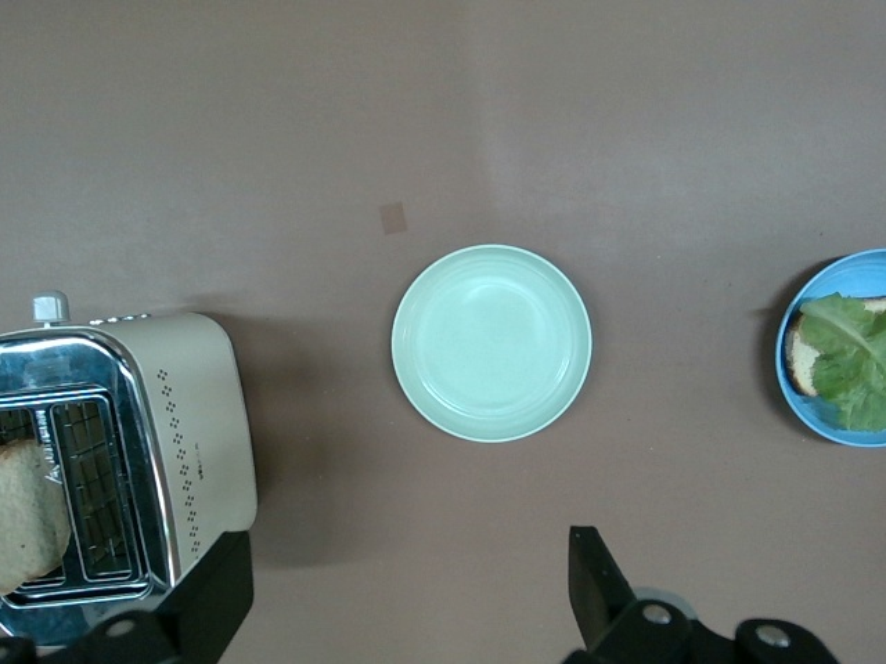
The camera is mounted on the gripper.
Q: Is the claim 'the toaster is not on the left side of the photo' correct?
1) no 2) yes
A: 1)
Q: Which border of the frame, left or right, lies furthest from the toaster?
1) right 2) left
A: 1)
